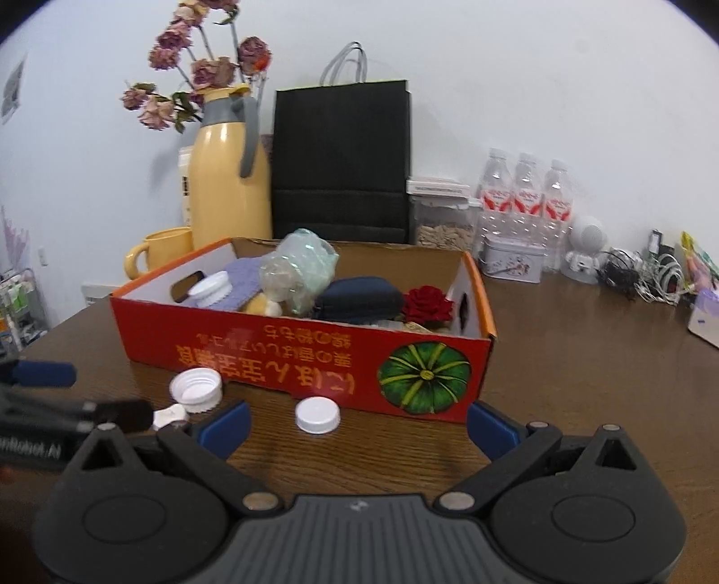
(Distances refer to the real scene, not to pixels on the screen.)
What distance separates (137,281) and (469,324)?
316 mm

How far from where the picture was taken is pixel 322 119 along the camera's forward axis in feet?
1.65

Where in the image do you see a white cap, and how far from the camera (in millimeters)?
[317, 416], 214 millimeters

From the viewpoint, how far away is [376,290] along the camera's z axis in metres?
0.25

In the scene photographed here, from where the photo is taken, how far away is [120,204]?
78.4 centimetres

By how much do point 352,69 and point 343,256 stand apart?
44.3 centimetres

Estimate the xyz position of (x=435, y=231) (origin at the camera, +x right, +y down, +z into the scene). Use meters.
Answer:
(0.123, -0.152, 0.524)

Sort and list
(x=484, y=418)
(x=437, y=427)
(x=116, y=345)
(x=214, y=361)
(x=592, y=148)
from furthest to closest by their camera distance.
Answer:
1. (x=592, y=148)
2. (x=116, y=345)
3. (x=214, y=361)
4. (x=437, y=427)
5. (x=484, y=418)

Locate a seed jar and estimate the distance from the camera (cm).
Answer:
(443, 225), 51.9 cm

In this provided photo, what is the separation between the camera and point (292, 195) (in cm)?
57.0

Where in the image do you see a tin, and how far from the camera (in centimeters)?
(512, 261), 50.4 centimeters

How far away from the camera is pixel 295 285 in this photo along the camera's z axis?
26.3 centimetres

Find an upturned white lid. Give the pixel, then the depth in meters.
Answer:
[197, 390], 0.222 meters

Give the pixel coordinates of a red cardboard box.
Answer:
(288, 355)

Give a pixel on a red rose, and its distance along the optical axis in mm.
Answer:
(427, 306), 336 mm

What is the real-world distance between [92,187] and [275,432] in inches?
45.15

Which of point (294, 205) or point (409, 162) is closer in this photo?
point (409, 162)

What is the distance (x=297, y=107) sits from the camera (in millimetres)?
503

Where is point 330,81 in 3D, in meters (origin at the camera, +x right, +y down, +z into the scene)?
(-0.061, -0.493, 0.549)

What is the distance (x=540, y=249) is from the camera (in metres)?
0.49

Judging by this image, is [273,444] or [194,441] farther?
[273,444]

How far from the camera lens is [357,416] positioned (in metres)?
0.23

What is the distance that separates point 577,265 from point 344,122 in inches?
20.16
